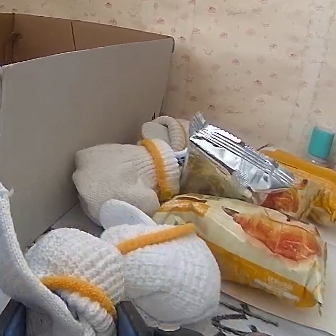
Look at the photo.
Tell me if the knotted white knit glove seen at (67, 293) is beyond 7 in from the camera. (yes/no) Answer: no
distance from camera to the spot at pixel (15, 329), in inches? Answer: 3.9 in
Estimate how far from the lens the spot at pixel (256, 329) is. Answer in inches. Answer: 8.7 in
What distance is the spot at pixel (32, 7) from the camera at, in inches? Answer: 21.4 in
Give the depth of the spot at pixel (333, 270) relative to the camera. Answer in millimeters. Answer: 291 mm
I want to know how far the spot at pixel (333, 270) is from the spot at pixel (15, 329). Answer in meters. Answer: 0.261 m
